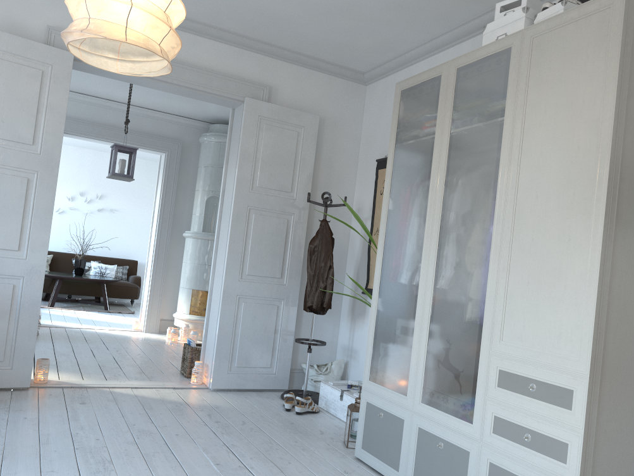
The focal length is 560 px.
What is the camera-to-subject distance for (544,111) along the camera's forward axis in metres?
2.29

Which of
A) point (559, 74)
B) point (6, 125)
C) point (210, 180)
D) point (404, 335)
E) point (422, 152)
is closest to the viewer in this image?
point (559, 74)

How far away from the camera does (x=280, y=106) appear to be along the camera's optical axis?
4640 millimetres

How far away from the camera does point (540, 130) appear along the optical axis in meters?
2.29

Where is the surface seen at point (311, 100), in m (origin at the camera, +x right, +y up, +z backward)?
(-0.04, 1.18, -4.86)

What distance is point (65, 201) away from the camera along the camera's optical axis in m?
10.4

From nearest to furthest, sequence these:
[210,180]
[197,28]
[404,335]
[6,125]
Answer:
[6,125], [197,28], [404,335], [210,180]

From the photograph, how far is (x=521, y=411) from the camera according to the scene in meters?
2.18

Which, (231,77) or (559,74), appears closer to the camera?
(559,74)

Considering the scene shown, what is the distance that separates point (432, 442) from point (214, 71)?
3.20 m

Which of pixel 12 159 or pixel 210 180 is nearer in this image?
pixel 12 159

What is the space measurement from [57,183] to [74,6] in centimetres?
966

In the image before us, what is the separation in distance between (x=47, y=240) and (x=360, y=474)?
2592 mm

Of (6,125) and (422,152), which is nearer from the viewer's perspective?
(6,125)

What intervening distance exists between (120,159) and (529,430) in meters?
4.53

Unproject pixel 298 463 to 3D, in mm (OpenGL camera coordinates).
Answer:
(-98, -1206, -2974)

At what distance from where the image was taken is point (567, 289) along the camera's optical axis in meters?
2.07

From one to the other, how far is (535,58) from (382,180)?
2278mm

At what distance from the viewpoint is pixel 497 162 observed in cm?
527

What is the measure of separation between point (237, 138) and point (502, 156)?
2.65 m

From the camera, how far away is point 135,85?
243 inches

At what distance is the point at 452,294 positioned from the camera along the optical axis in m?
4.81

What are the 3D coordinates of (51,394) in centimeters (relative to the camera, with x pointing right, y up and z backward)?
(-180, -106, -379)
